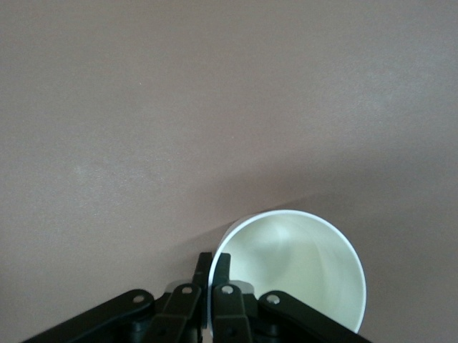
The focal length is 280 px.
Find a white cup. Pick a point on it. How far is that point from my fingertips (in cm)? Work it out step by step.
Where the fingertips would meet: pixel (213, 279), depth: about 16.4 cm
White cup: pixel (290, 251), depth: about 20.1 cm
Ahead = object depth - fingertip depth = 20.1 - 16.4 = 3.7 cm
Right of the fingertips: about 5.3 cm
Down from the fingertips: about -0.6 cm
Distance = sqrt(ahead^2 + right^2 + down^2) = sqrt(3.7^2 + 5.3^2 + (-0.6)^2) = 6.5 cm
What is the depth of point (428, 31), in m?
0.220
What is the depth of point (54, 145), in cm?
21.0
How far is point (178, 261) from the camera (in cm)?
20.9
